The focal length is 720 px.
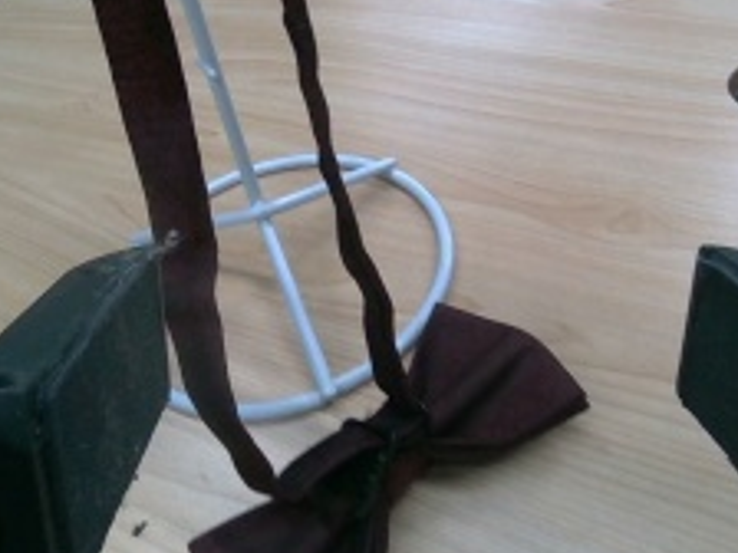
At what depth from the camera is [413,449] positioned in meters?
0.20

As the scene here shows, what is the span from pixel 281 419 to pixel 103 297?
16.2cm

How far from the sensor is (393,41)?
0.39 metres

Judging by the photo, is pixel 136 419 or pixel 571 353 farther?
pixel 571 353

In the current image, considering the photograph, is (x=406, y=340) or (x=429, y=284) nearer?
(x=406, y=340)

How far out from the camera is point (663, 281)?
0.25 m

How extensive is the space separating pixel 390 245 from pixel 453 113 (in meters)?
0.09

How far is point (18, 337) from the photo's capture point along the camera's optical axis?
7.3 cm

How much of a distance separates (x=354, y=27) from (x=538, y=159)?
161 mm

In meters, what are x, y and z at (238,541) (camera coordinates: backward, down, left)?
(-0.199, 0.073, 0.036)

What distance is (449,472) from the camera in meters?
0.21

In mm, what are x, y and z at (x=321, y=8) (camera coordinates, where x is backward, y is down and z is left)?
(-431, -164, 29)

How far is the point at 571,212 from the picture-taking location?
27.8 centimetres

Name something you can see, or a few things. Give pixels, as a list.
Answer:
- strap (146, 70)
- bow tie (331, 551)

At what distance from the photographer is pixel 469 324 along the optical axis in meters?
0.23

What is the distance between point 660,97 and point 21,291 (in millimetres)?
291

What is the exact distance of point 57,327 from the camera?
0.244 feet
